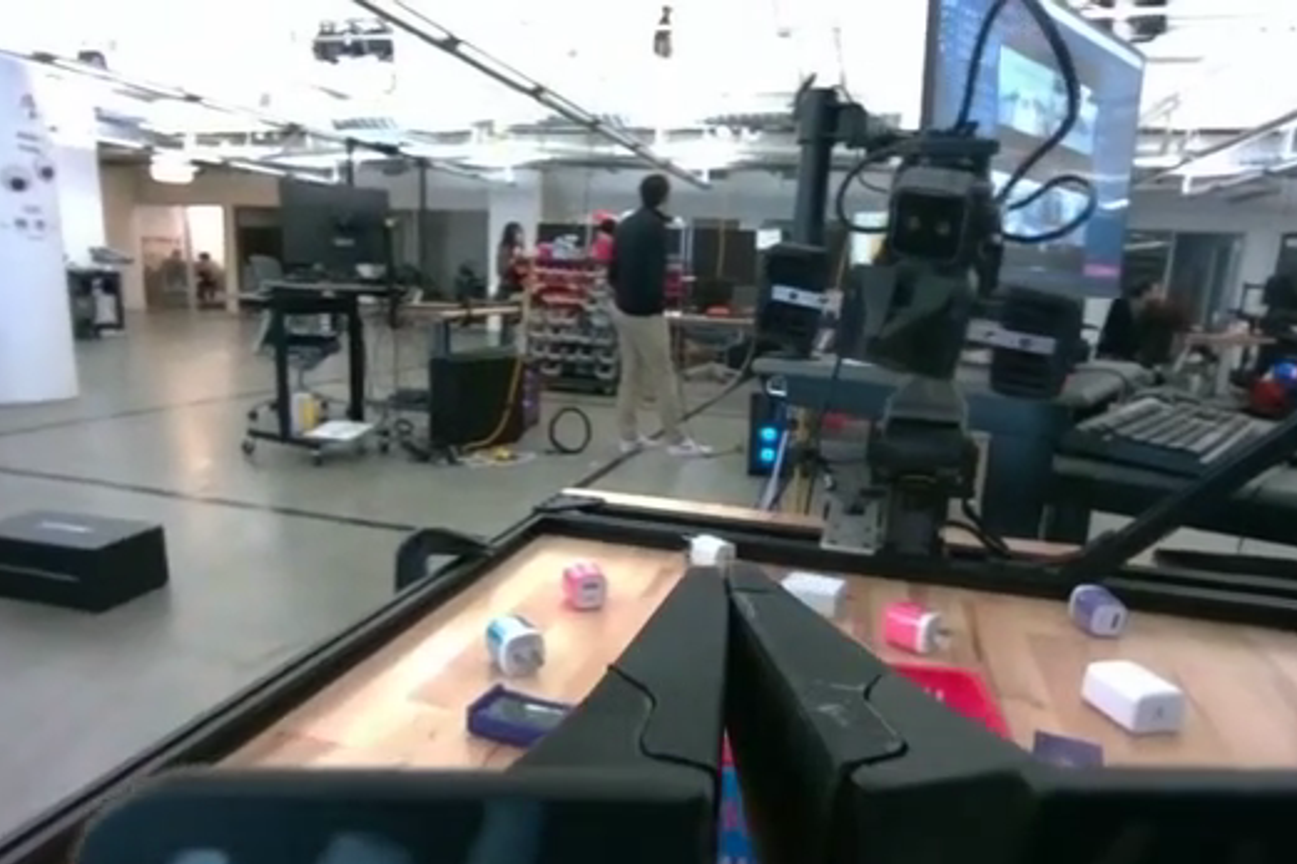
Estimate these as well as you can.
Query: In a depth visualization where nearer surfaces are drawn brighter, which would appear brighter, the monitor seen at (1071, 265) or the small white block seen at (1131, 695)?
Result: The small white block.
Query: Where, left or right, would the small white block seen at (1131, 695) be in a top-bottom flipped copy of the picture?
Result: Right.
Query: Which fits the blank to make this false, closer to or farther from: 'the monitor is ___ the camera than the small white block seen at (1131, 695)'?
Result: Closer to.
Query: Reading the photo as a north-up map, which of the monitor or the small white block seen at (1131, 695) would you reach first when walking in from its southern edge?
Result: The small white block.
